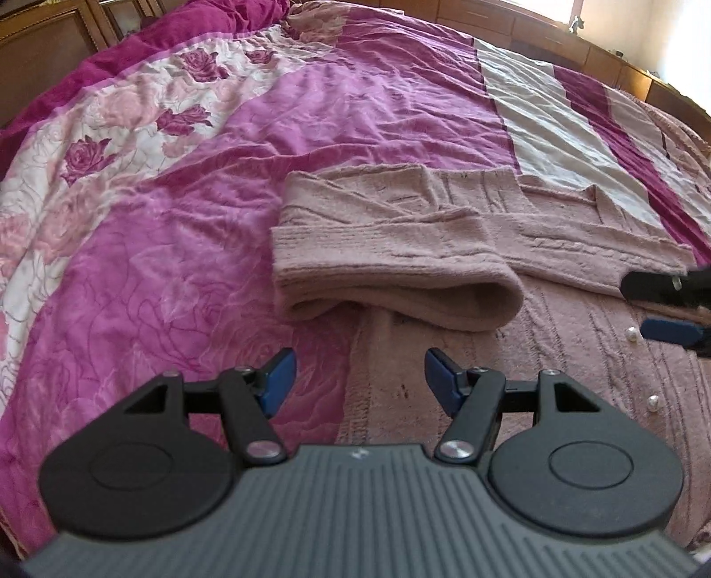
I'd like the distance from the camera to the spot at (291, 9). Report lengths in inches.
40.1

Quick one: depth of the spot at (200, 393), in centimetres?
8.6

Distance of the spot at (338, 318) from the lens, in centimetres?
21.2

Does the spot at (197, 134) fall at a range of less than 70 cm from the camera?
yes

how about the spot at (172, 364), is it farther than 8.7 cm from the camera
yes

